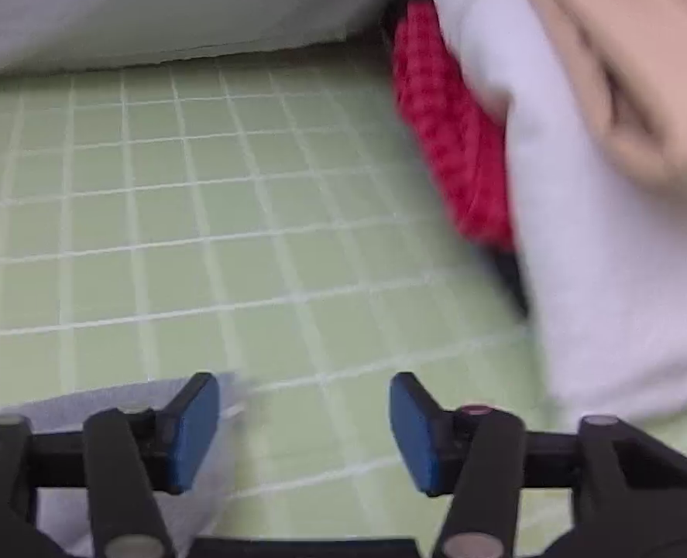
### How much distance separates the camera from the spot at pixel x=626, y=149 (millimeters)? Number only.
234

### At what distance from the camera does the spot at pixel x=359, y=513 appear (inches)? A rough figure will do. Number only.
9

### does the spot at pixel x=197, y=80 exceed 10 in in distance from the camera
yes

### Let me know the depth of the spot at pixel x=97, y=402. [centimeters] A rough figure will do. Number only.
23

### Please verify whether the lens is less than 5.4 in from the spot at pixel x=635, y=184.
no

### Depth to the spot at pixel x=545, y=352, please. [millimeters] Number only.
264

